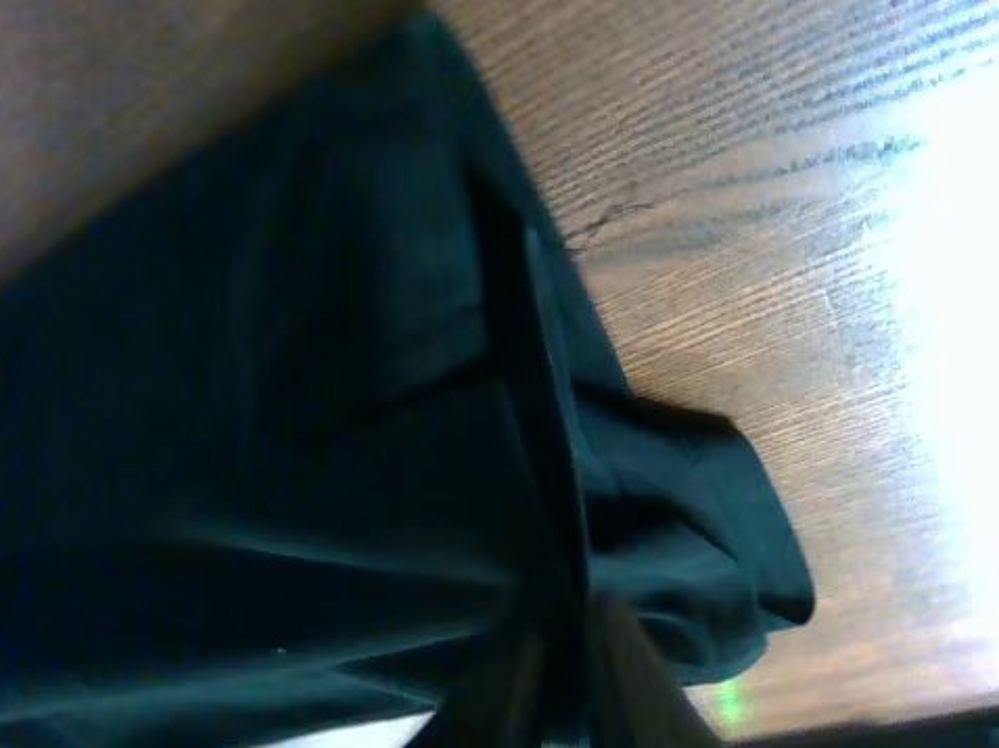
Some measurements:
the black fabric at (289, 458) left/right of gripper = left
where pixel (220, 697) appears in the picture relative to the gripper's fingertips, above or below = below
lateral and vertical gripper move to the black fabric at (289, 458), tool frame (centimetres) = 9.0 left, 4.5 down
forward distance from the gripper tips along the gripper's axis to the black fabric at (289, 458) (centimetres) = 11.5
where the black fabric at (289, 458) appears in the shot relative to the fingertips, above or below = above
